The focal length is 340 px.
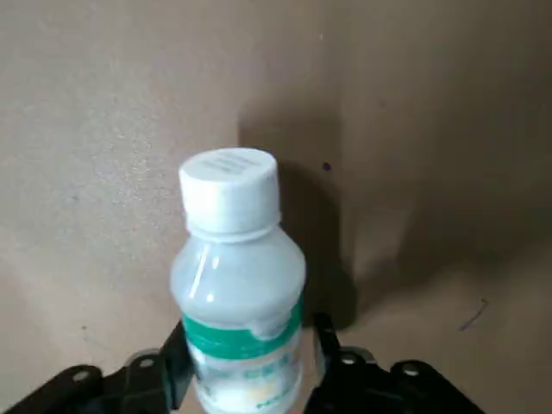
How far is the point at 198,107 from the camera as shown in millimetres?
114

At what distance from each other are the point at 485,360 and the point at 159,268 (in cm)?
16.0

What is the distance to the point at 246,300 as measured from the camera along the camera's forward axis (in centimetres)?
9.8

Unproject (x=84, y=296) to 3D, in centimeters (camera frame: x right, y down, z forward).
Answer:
(-9.6, 4.4, 16.5)

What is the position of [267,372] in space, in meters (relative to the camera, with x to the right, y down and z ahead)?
(-0.003, 0.055, 0.112)

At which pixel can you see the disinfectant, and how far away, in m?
(237, 285), 0.098 m

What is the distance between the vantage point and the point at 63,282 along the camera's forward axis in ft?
0.531

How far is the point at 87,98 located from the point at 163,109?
0.027 meters

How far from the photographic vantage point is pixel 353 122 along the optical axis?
111 mm

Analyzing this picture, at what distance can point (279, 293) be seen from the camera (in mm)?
102

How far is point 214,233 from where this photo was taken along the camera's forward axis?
97mm

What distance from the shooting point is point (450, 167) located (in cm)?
11.6

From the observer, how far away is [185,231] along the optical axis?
5.50 inches

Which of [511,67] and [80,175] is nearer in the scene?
[511,67]

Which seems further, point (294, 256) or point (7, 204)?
point (7, 204)

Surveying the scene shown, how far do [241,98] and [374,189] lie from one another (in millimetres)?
57

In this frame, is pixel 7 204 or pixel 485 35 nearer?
pixel 485 35

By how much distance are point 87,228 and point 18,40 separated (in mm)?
73
